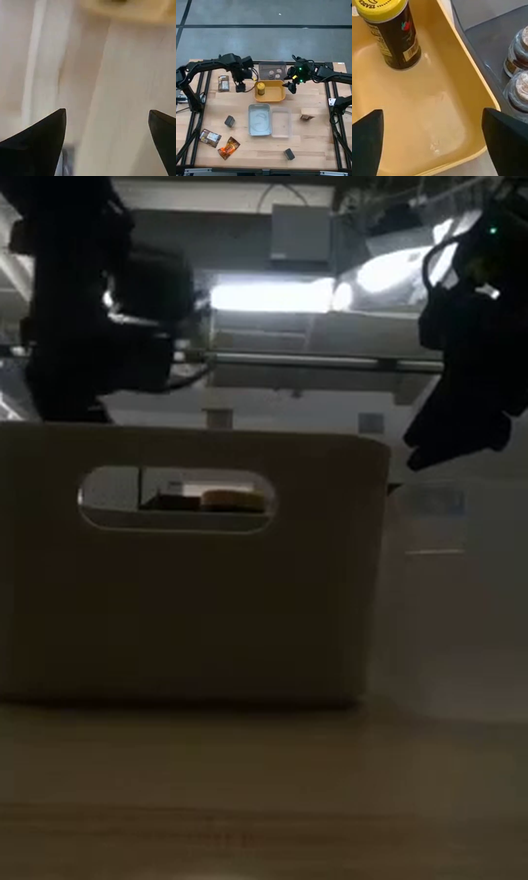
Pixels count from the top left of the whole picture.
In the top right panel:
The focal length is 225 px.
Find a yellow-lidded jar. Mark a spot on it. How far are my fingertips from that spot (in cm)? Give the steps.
Where the fingertips would meet: at (434, 120), depth ≈ 10.9 cm
Yellow-lidded jar: at (387, 21), depth ≈ 20.5 cm
Forward = object depth - fingertip depth = 20.5 - 10.9 = 9.6 cm
Right of the fingertips ≈ -3.3 cm
Down from the fingertips ≈ -7.4 cm
Straight-line distance = √(forward² + right² + down²) = √(9.6² + (-3.3)² + (-7.4)²) = 12.6 cm
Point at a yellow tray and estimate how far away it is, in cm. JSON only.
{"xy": [420, 129], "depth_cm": 25.5}
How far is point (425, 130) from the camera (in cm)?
25.3
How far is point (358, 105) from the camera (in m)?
0.276
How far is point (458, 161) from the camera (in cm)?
16.4
